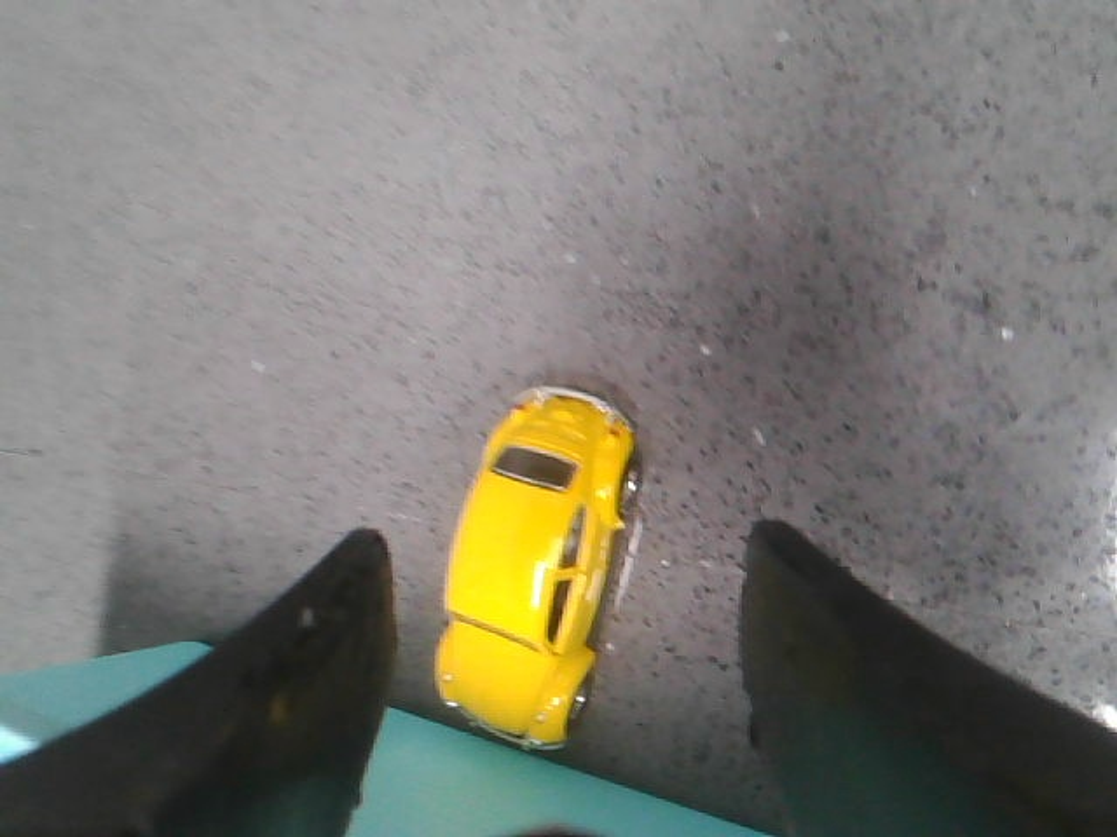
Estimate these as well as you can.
Q: Judging by the image, how wide do you think the yellow beetle is (cm)? No need to be exact. Answer in a sentence.
A: I'd estimate 5 centimetres.
Q: How long is the yellow beetle in actual size (cm)? No need to be exact. Tell me briefly.
A: Best guess, 11 centimetres.
Q: Give me the depth of the yellow beetle. I need it in cm. No need to be exact. Tell me briefly.
A: 24 centimetres or so.
